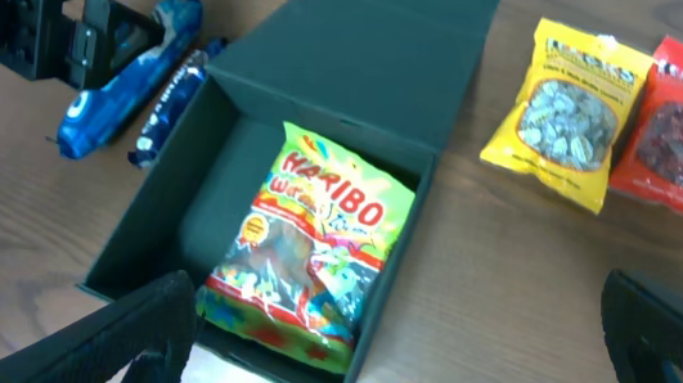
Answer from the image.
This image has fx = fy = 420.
Prompt: Would moving the lid at (365, 49) a bit to the right, as the camera sees it, bring it sideways closer to the blue packet at (100, 111)?
Response: no

Prompt: One person says the lid at (365, 49) is left of the blue packet at (100, 111) in the camera view; another says right. Which word did the correct person use: right or left?
Response: right

